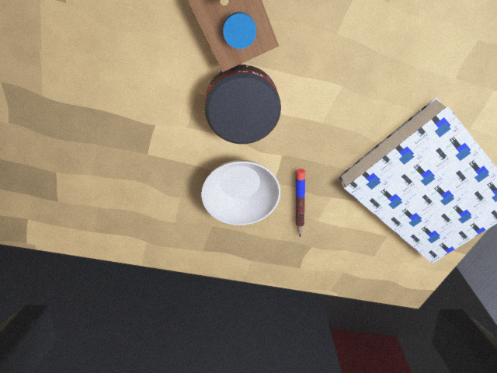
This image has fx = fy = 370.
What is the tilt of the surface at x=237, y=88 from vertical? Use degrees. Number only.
90

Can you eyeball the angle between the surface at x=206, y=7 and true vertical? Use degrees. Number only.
90

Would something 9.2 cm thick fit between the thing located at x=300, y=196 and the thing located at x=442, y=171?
no

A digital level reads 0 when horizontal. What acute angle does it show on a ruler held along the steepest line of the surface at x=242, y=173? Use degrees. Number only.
0

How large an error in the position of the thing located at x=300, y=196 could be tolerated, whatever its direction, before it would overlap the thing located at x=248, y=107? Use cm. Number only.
8.0

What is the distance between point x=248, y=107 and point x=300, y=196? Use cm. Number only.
16.3

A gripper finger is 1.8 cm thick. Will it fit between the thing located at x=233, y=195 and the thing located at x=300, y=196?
yes

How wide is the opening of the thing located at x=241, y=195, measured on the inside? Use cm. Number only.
9.8

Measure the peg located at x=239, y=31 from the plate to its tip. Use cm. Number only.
1.0

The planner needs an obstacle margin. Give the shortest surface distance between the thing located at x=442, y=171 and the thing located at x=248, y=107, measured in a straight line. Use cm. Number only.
13.2

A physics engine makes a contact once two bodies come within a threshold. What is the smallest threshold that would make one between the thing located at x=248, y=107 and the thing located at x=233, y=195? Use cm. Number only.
2.3

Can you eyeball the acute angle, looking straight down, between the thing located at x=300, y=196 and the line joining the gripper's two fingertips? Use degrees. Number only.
85

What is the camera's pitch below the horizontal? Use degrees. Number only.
55

